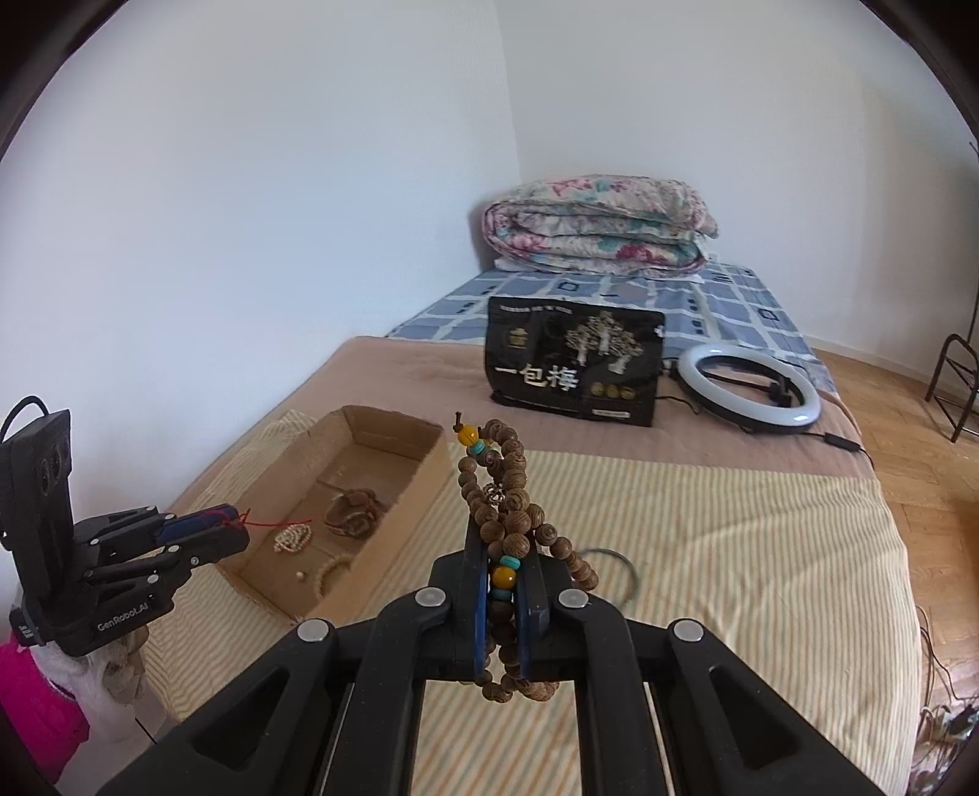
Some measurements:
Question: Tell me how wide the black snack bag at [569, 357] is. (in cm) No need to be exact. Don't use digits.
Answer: Fifteen centimetres

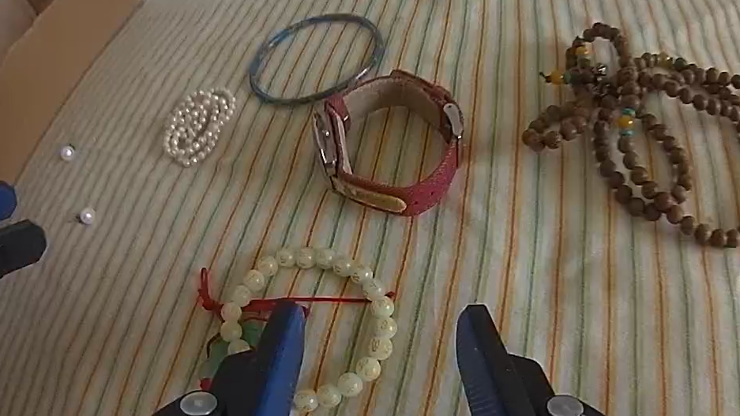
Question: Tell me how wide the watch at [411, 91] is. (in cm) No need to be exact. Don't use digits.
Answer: Five centimetres

